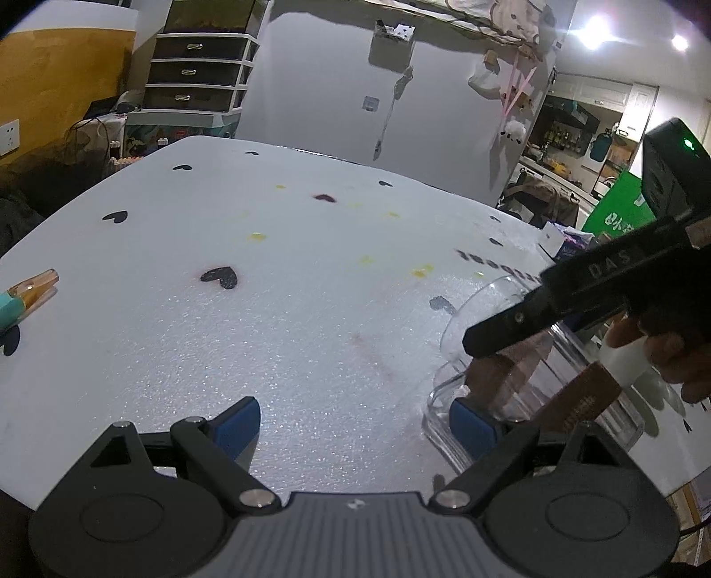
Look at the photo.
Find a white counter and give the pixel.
266,311

